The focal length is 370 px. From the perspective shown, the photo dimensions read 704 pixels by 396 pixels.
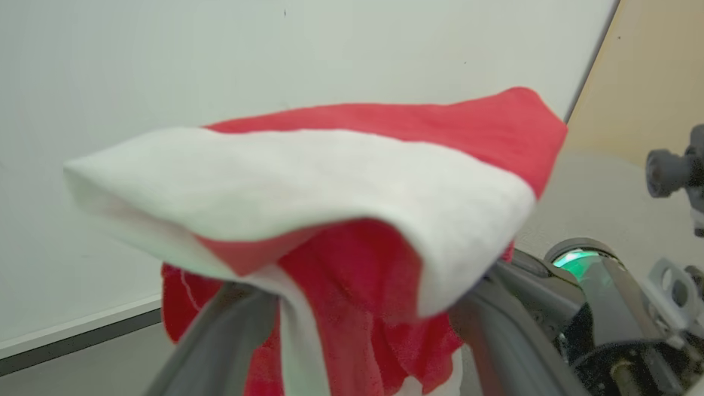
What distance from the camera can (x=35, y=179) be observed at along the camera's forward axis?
1.618ft

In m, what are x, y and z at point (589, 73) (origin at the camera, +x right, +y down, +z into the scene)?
(0.983, -0.517, 1.495)

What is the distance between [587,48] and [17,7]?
5.448 ft

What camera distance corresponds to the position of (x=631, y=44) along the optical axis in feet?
3.953

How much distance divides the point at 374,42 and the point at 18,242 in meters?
0.699

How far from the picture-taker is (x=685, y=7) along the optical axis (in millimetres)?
1065

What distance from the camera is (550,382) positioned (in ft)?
0.199

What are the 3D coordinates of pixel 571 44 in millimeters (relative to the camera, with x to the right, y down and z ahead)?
(788, -550, 1294)

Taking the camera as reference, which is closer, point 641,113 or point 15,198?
point 15,198

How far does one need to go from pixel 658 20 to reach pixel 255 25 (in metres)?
1.287

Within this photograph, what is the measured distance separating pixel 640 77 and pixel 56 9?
5.032ft

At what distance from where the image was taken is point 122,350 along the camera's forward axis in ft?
2.230

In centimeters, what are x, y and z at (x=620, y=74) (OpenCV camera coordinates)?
(93.5, -42.9, 124.7)

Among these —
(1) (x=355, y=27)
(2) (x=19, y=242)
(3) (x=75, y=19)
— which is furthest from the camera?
(1) (x=355, y=27)

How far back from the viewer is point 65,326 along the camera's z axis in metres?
0.606

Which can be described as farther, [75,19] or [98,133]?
[98,133]

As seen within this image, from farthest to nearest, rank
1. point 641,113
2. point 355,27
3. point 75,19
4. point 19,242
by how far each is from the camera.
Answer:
point 641,113 → point 355,27 → point 19,242 → point 75,19

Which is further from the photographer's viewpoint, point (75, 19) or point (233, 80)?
point (233, 80)

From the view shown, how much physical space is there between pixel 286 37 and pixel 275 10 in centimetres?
4.5

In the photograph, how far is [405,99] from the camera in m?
0.894

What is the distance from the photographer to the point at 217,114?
62.1 cm

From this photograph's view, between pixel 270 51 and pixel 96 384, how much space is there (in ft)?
2.132

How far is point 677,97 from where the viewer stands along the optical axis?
112.4 centimetres
